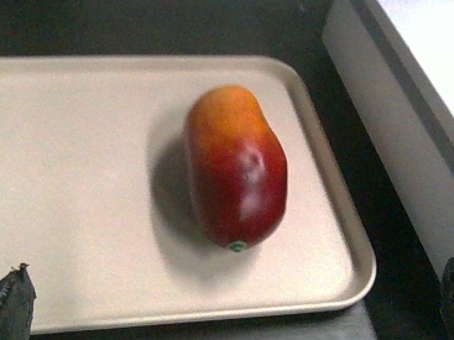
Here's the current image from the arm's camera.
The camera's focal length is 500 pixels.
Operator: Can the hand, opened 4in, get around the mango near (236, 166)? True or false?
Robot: True
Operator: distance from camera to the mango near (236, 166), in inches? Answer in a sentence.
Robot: The mango near (236, 166) appears at a camera distance of 10.7in.
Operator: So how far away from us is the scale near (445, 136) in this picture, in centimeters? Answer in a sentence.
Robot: The estimated depth of the scale near (445, 136) from the camera is 26.6cm.
